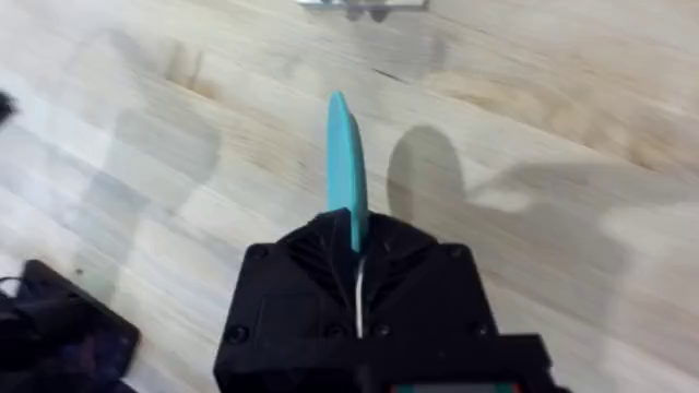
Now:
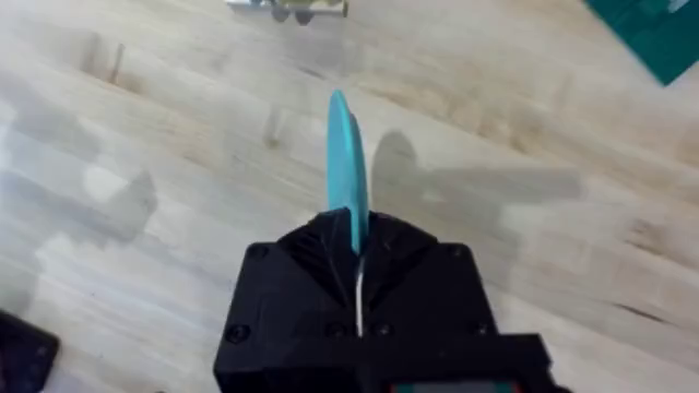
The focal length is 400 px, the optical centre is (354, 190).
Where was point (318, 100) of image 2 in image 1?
[391, 105]
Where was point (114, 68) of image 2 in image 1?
[193, 74]
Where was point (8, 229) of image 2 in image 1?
[102, 225]
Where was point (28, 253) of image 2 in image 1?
[117, 249]
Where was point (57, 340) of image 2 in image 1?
[137, 331]
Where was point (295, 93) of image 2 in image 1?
[366, 96]
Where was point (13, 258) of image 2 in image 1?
[105, 252]
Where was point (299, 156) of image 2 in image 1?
[369, 165]
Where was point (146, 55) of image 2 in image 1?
[222, 59]
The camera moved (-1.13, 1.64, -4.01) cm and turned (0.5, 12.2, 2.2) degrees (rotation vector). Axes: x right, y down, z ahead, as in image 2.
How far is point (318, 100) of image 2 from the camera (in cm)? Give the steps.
Same point in image 1: (391, 105)
Lens distortion: small
With the camera's turn undone = (391, 105) rotated by (-0.5, -12.2, -2.2) degrees = (302, 109)
Disparity in x = 302 − 318 = -16 px
Pixels from centre = 302 − 354 = -52 px
Depth = (focal length × move right − pixels from centre × move ahead) / disparity = (400 × (-1.13) − (-52) × (-4.01)) / (-16) = (-452 − 208.52) / (-16) = -660.52 / (-16) = 41.3 cm
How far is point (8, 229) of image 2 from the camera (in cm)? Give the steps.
Same point in image 1: (102, 225)
Lens distortion: small
With the camera's turn undone = (102, 225) rotated by (-0.5, -12.2, -2.2) degrees = (-36, 249)
Disparity in x = -36 − 8 = -44 px
Pixels from centre = -36 − 354 = -390 px
Depth = (focal length × move right − pixels from centre × move ahead) / disparity = (400 × (-1.13) − (-390) × (-4.01)) / (-44) = (-452 − 1563.9) / (-44) = -2015.9 / (-44) = 45.8 cm
